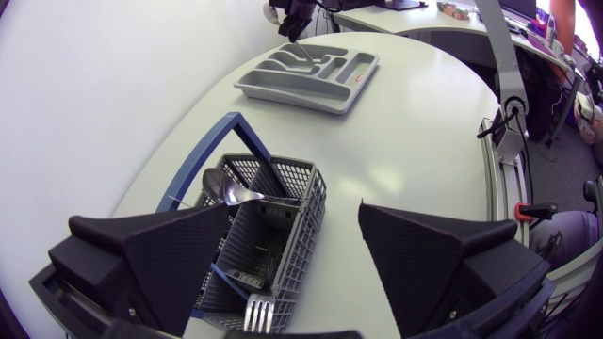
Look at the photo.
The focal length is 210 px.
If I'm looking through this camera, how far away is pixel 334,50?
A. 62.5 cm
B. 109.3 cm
A
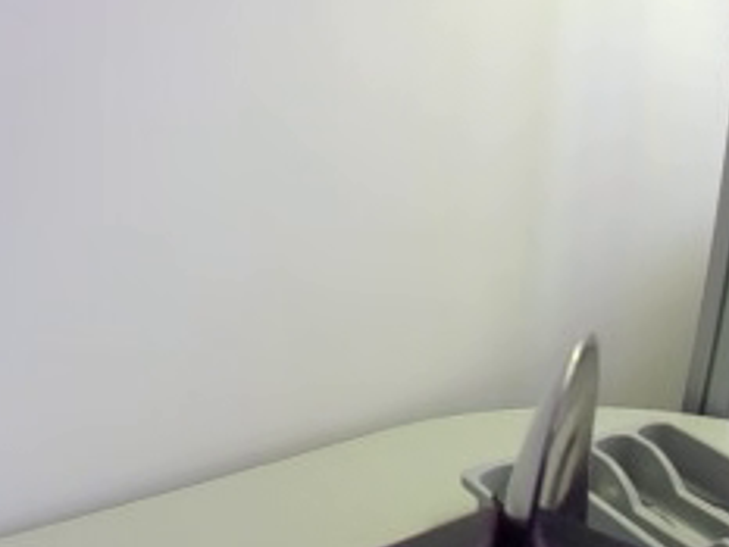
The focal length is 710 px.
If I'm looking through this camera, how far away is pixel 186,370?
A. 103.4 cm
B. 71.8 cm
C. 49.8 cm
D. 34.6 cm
B
